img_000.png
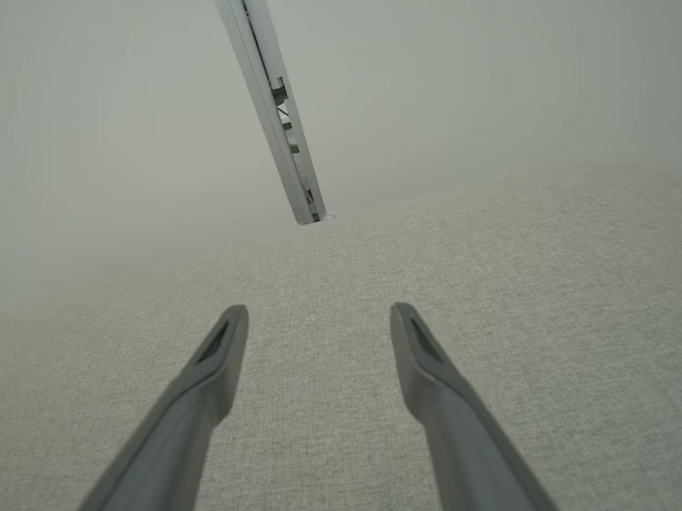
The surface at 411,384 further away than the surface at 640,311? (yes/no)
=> No
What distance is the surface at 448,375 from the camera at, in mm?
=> ~81 millimeters
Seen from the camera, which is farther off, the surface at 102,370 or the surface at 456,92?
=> The surface at 456,92
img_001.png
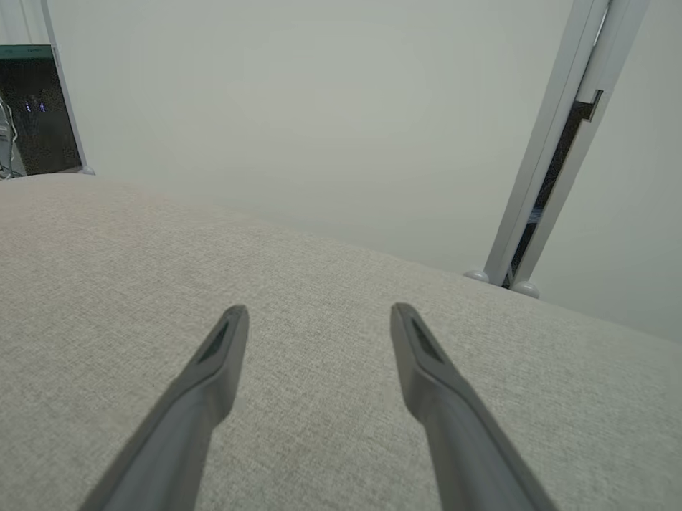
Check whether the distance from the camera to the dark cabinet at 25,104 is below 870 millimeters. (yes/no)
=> No
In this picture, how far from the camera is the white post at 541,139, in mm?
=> ~445 millimeters
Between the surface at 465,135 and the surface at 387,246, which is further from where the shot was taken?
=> The surface at 387,246
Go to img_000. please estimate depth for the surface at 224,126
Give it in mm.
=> ~589 millimeters
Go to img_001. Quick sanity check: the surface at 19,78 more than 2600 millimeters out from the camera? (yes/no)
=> No
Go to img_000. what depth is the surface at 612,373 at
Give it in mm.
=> ~193 millimeters
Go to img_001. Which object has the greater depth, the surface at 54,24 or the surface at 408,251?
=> The surface at 54,24
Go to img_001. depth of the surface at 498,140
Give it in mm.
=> ~463 millimeters
